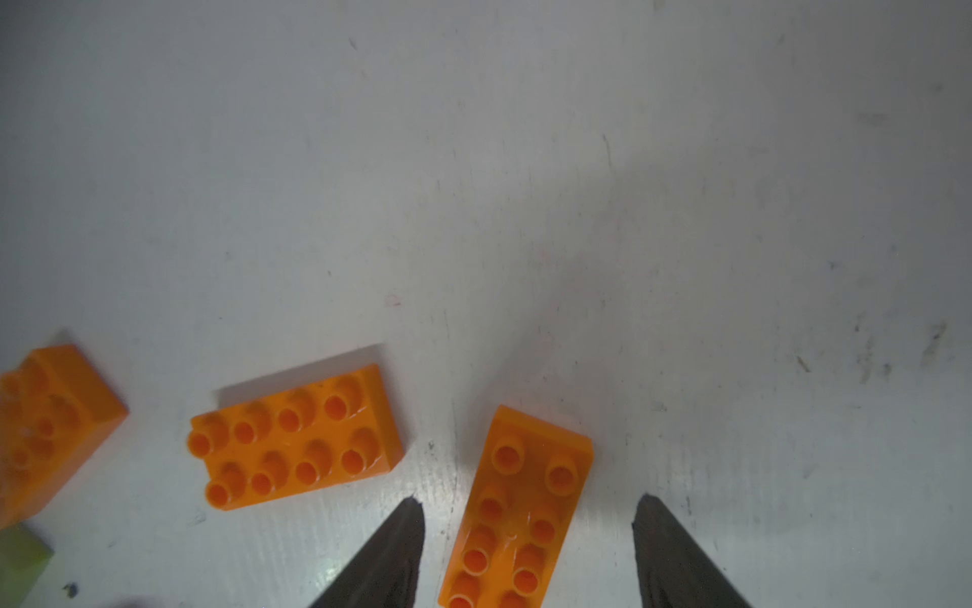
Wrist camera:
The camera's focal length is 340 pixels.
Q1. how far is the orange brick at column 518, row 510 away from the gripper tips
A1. 0.004 metres

